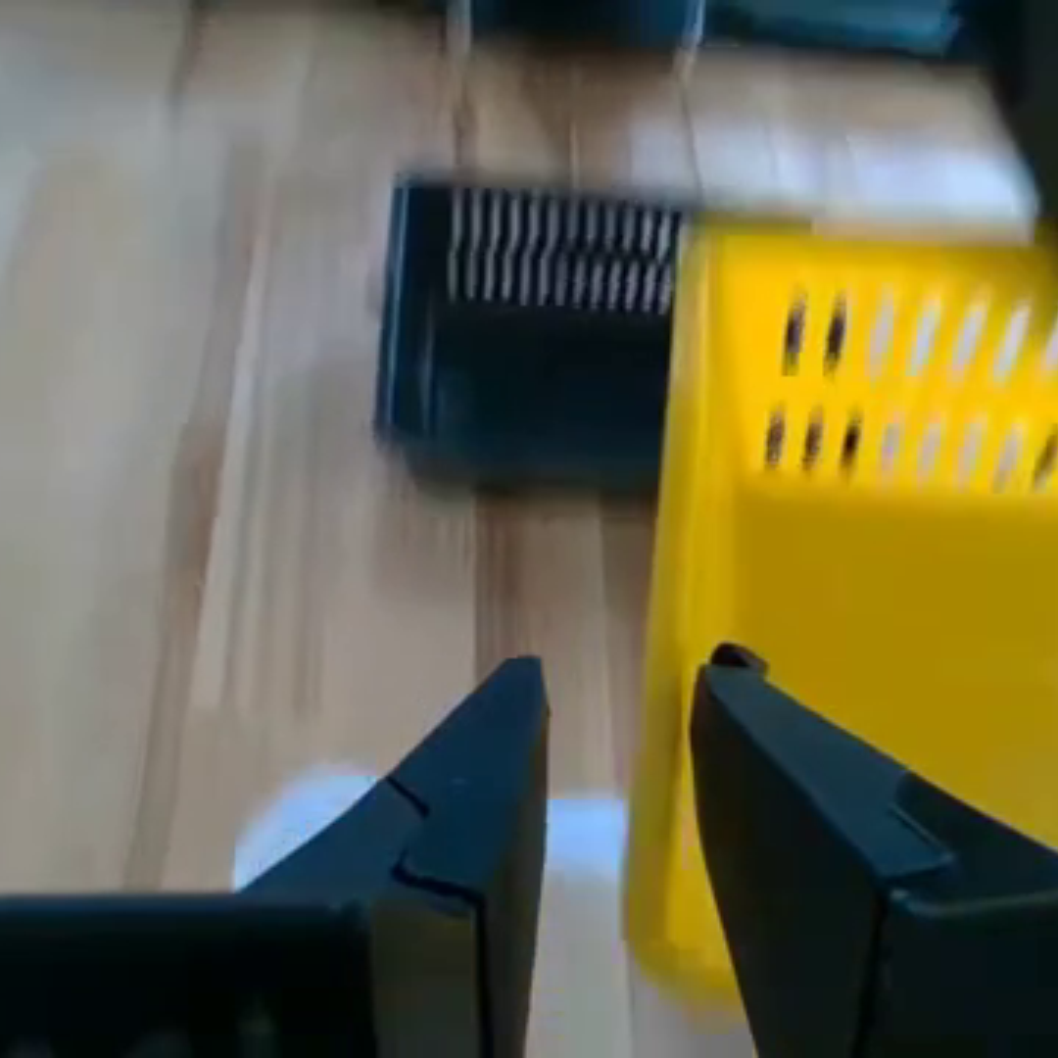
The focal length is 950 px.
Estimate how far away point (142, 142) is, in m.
0.387
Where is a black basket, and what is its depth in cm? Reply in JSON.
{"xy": [527, 327], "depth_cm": 36.7}
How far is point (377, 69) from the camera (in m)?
0.425
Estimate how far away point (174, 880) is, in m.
0.266
